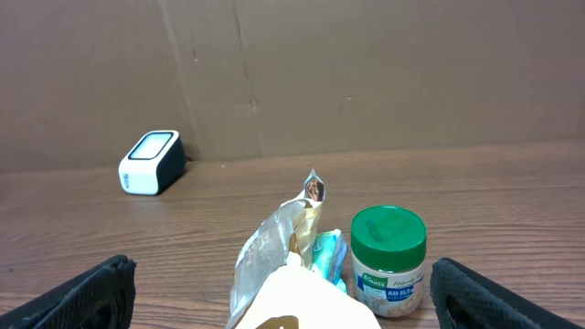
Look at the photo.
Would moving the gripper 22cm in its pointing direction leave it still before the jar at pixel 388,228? no
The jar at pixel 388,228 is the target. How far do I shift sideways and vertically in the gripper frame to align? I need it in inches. 3.4in right; 3.6in down
